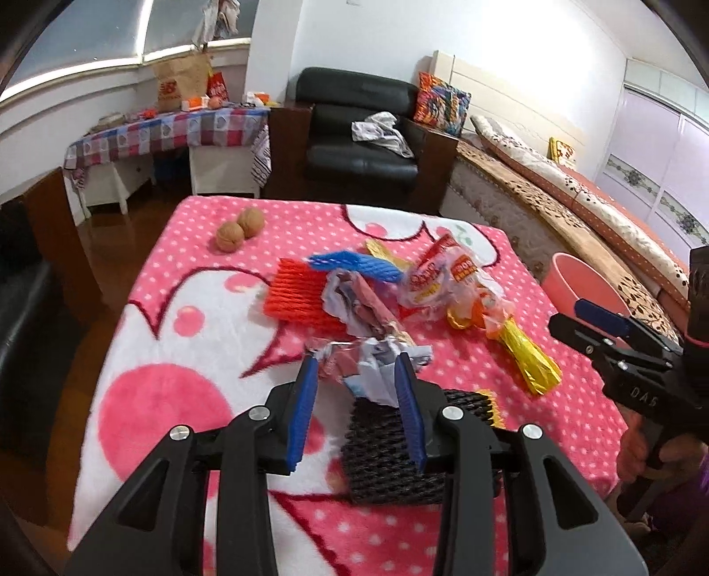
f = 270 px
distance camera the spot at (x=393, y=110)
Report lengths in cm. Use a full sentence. Looking through the camera, the spot at (x=393, y=110) is about 137.9 centimeters away.
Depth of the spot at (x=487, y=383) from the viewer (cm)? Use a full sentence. From the lens, the spot at (x=487, y=383) is about 21.5 centimeters away.
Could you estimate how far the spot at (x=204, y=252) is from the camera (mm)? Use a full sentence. The distance from the camera to the spot at (x=204, y=252) is 264 millimeters.
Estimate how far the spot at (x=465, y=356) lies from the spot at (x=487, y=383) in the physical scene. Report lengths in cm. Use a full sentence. The distance of the spot at (x=487, y=383) from the spot at (x=465, y=356) is about 3.5 centimeters.
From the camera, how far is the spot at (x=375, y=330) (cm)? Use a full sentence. The range from the camera to the spot at (x=375, y=330) is 20.9 centimeters.
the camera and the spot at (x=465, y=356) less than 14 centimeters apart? No
